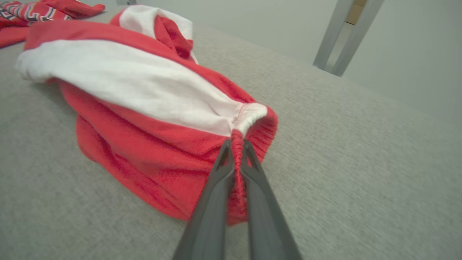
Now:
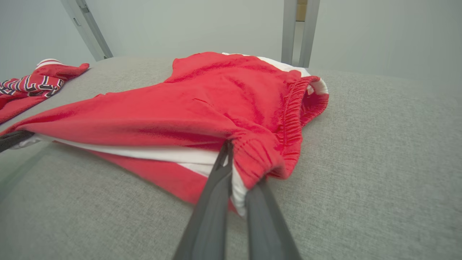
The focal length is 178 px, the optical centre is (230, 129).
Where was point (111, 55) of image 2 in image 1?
[135, 2]
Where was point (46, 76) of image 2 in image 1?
[52, 7]
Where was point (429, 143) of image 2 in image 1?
out of view
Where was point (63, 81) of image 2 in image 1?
[70, 19]
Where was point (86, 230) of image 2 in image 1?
[38, 223]
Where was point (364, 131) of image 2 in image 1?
[408, 192]
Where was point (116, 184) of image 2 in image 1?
[87, 172]
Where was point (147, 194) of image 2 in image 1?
[120, 198]
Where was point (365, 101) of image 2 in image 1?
[413, 148]
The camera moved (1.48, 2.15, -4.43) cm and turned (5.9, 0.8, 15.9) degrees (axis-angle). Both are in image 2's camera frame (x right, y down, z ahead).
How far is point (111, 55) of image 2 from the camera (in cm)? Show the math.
In image 1: (135, 2)
Lens distortion: small
Without the rotation = (135, 2) rotated by (-5.9, -0.8, -15.9) degrees = (110, 56)
Disparity in x = 110 − 111 = -1 px, too small to triangulate
Estimated depth ≈ 100.0 cm
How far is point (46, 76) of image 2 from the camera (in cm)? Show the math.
In image 1: (52, 7)
Lens distortion: too large to triangulate
Estimated depth ≈ 37.5 cm
